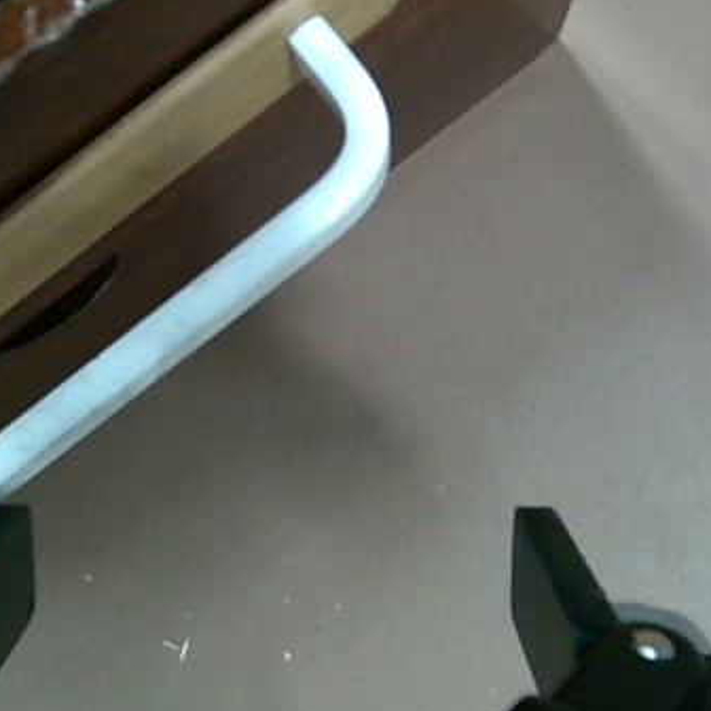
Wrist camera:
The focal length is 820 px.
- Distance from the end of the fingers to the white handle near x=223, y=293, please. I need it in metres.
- The fingertips are 0.064 m from the white handle near x=223, y=293.
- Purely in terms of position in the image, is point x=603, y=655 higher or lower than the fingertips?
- Point x=603, y=655 is lower in the image.
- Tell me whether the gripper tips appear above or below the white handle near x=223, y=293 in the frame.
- In the frame, the gripper tips are below the white handle near x=223, y=293.
